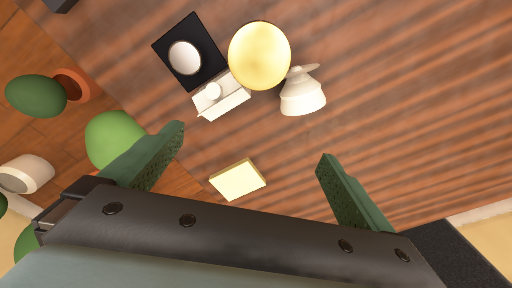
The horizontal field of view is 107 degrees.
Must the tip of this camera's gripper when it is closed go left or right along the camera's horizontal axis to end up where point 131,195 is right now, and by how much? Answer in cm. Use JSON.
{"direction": "left", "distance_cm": 3.7}

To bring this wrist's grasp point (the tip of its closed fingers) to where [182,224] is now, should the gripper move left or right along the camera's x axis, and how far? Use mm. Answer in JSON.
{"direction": "left", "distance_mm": 19}

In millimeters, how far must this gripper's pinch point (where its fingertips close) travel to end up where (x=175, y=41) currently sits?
329

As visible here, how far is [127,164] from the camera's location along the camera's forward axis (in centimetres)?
8.7

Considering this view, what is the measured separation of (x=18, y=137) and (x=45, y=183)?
0.43 meters

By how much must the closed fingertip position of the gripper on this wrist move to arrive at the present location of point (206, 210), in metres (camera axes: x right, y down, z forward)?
(-0.014, 0.018, -0.092)

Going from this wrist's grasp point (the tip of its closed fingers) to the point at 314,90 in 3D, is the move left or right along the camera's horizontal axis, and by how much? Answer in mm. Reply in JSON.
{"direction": "right", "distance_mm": 108}

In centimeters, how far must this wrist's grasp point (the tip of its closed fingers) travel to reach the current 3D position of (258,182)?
39.8

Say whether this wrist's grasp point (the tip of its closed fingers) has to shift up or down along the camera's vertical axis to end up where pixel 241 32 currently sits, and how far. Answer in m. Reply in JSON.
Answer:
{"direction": "up", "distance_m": 0.152}

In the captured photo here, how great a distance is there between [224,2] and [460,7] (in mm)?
432

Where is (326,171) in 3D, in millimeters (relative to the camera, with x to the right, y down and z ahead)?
(53, 21, 142)

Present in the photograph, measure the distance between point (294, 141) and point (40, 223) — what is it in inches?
18.45

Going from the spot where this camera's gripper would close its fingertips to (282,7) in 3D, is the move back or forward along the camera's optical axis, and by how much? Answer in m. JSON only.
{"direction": "forward", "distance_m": 0.193}

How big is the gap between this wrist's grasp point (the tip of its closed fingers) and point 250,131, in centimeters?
32.6

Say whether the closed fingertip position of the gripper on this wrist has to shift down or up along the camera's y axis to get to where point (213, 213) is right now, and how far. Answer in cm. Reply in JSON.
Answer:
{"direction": "down", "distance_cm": 1.8}

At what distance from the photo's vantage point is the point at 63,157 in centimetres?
140.4

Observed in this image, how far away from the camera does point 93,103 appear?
3.916 feet

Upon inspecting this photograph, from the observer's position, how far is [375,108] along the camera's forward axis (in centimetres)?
44.9

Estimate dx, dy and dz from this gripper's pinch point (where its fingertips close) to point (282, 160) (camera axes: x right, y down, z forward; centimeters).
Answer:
(7.5, 4.2, 37.2)

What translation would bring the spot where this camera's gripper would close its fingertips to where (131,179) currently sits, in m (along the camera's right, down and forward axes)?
(-0.052, 0.012, -0.072)
